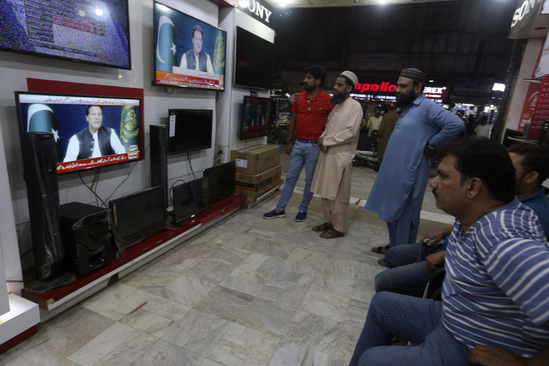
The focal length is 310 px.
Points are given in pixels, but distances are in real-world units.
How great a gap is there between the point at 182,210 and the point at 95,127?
3.57 ft

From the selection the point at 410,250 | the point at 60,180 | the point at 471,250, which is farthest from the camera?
the point at 60,180

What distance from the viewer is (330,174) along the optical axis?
3.42m

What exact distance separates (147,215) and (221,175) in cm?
128

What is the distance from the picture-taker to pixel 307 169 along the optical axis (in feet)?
12.4

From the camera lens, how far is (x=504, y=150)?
40.3 inches

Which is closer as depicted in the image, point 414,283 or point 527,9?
point 414,283

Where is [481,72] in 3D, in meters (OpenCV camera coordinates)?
(8.84, -4.73, 13.14)

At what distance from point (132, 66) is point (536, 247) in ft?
9.92

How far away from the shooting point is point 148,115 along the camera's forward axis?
306cm

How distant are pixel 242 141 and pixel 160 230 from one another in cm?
216

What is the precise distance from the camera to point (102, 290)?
7.47 feet

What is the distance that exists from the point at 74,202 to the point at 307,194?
250cm

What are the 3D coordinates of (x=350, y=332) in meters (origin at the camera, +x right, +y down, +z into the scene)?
(0.50, 0.98, 2.01)

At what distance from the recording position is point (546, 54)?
352cm

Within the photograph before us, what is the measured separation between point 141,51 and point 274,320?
2583mm

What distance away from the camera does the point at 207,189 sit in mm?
3430

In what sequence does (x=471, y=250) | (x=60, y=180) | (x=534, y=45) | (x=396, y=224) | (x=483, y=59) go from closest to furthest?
(x=471, y=250) < (x=60, y=180) < (x=396, y=224) < (x=534, y=45) < (x=483, y=59)

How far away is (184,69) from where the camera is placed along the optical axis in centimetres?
321

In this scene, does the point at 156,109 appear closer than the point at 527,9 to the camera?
Yes

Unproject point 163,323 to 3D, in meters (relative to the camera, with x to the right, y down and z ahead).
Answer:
(-0.71, 0.90, 1.97)

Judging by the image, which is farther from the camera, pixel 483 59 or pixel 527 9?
pixel 483 59

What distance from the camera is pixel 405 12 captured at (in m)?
13.5
